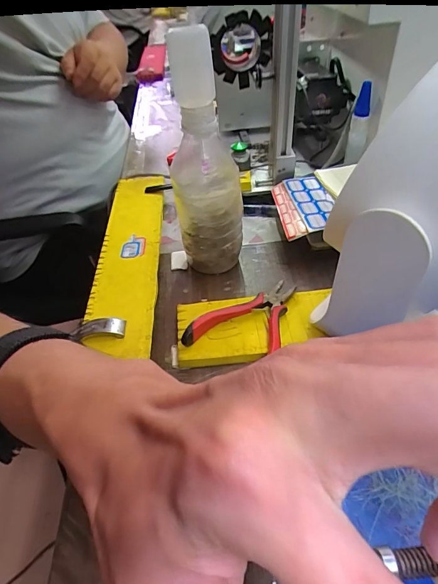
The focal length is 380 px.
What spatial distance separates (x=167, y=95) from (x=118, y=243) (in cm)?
64.0

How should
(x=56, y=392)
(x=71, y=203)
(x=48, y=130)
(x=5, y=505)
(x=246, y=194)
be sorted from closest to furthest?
(x=56, y=392) → (x=246, y=194) → (x=48, y=130) → (x=71, y=203) → (x=5, y=505)

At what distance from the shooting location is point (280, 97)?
0.39 meters

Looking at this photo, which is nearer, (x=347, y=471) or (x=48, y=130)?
(x=347, y=471)

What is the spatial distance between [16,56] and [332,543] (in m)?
0.69

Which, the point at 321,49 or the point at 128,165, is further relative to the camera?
the point at 128,165

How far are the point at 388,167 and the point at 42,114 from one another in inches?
20.73

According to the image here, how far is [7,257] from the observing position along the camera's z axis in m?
0.65

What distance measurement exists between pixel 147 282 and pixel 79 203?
1.085ft

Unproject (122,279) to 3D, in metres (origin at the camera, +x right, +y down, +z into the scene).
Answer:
(-0.099, -0.013, 0.390)

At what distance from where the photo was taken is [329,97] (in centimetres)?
46.7

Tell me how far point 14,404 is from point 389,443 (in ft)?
0.49

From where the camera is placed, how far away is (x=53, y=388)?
15.1 cm

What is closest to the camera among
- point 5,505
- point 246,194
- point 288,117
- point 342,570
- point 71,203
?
point 342,570

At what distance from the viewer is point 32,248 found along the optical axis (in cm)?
63.4

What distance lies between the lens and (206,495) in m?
0.07

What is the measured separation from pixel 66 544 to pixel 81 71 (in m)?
0.59

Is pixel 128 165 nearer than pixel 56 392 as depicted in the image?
No

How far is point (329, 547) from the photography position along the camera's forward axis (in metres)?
0.07

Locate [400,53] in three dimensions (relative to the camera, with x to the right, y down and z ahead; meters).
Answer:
(0.188, -0.247, 0.395)

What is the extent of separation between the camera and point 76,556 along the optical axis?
8.78 inches

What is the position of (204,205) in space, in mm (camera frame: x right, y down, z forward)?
(-12, -76, 336)

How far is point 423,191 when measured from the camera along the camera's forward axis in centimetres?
20.5
